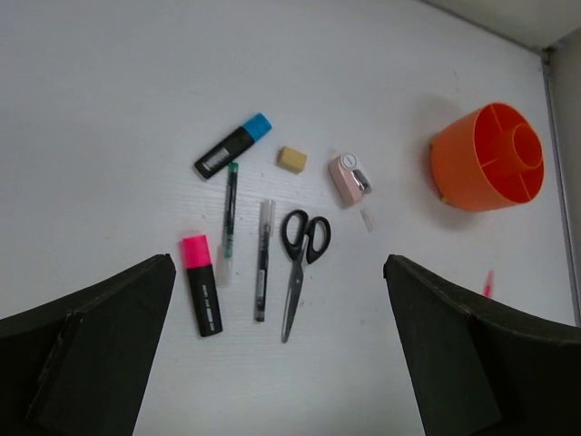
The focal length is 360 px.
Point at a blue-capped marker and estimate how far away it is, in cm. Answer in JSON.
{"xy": [232, 147], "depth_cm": 40.7}
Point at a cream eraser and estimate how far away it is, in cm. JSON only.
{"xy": [291, 160], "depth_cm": 43.9}
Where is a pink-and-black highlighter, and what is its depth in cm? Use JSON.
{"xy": [201, 284], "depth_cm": 36.7}
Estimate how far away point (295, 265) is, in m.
0.426
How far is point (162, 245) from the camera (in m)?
0.372
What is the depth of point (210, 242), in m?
0.393
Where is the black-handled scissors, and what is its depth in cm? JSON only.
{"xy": [299, 262], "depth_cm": 42.8}
